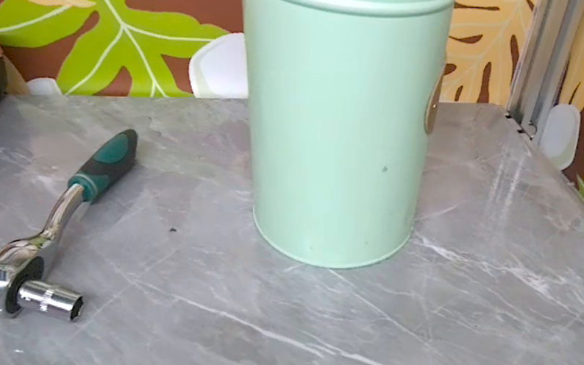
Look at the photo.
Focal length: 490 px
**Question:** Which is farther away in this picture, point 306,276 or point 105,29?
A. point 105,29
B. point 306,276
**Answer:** A

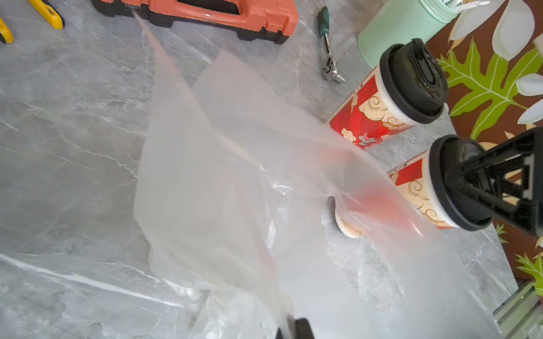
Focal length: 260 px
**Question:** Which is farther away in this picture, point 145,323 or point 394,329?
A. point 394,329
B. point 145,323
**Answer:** A

